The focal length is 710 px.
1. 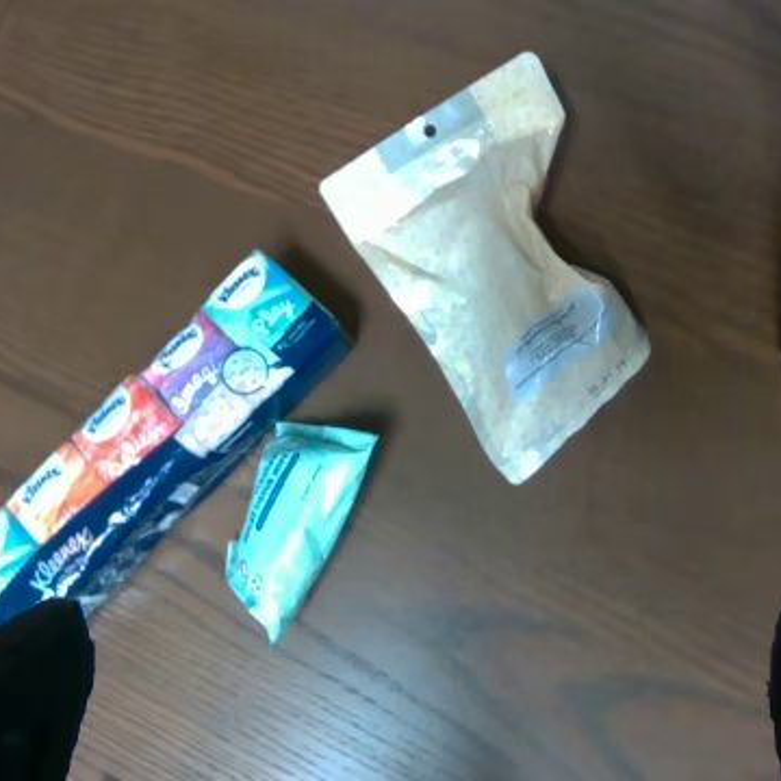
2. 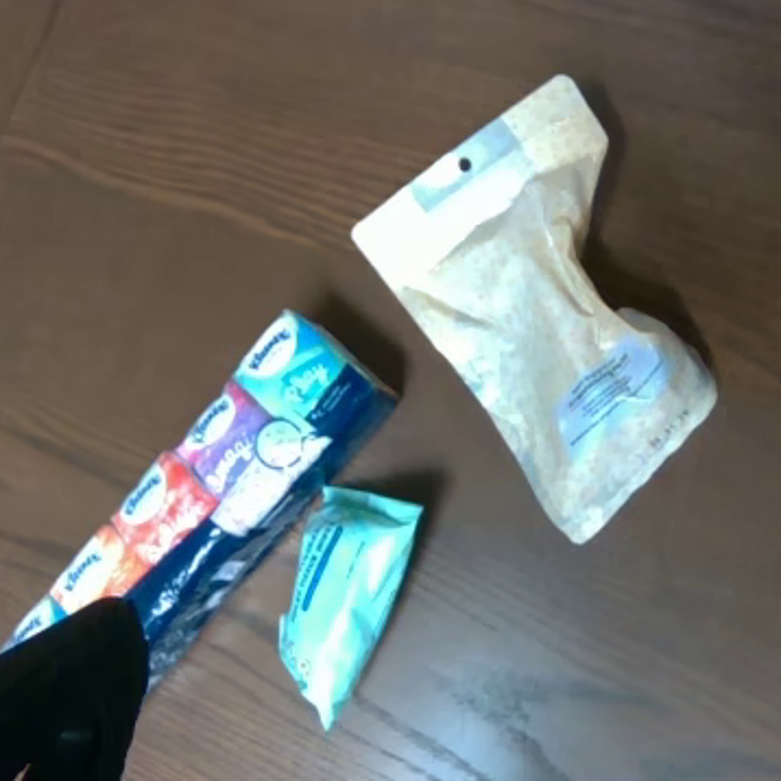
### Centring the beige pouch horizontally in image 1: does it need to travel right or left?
Left

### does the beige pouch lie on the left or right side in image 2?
Right

